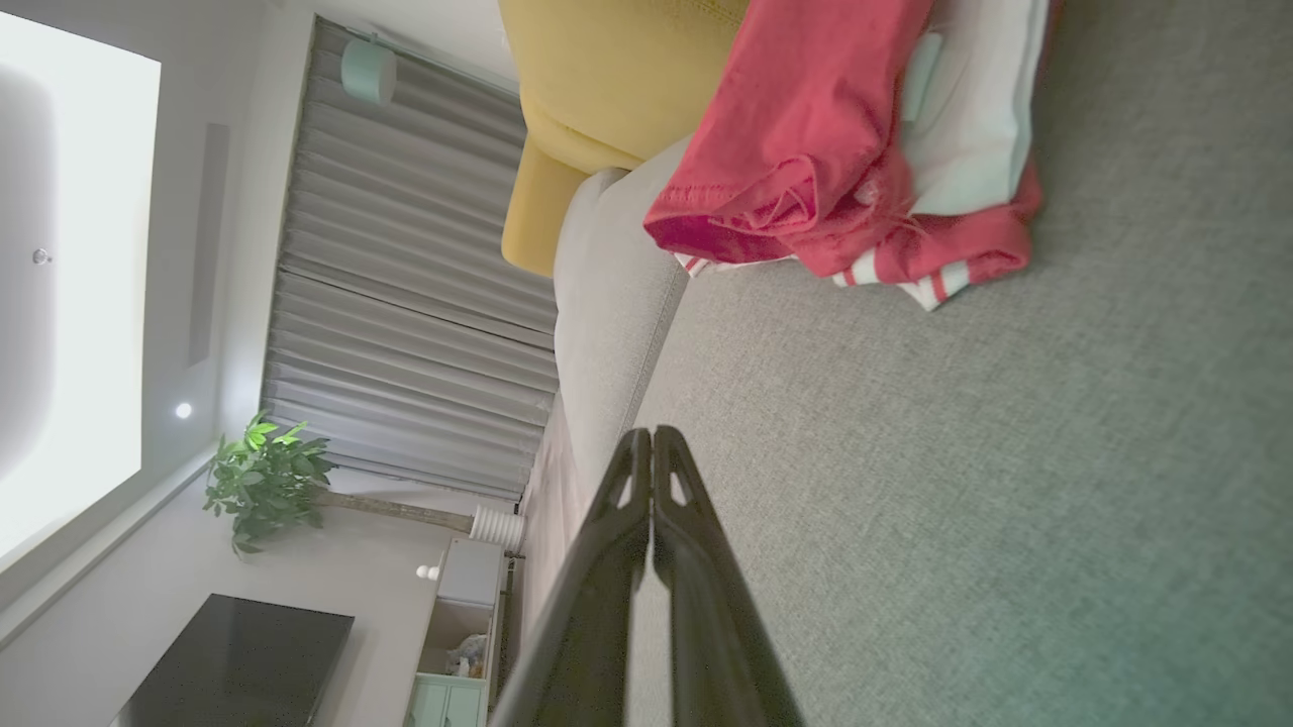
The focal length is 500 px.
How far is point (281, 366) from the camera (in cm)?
357.8
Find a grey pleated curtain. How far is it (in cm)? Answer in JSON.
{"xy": [404, 302], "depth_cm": 354.9}
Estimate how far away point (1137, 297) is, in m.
0.107
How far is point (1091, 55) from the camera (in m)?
0.128
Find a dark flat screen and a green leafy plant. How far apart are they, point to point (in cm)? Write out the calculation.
Dark flat screen: at (232, 656), depth ~ 225.3 cm
Green leafy plant: at (265, 481), depth ~ 291.6 cm
Difference in the image plane ~ 80.1 cm
Depth difference = 291.6 - 225.3 = 66.3 cm
Total distance = sqrt(difference in the image plane**2 + depth difference**2) = sqrt(80.1**2 + 66.3**2) = 104.0 cm
